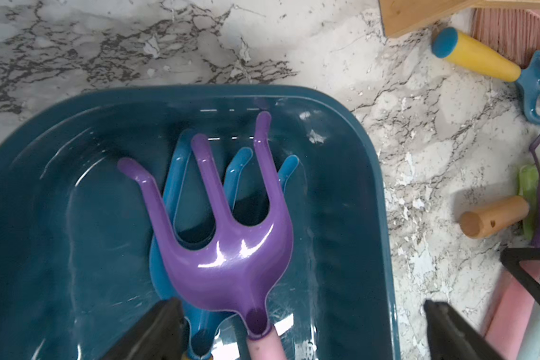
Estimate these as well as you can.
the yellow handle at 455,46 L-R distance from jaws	5.1 inches right
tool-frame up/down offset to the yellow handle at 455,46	1.2 inches up
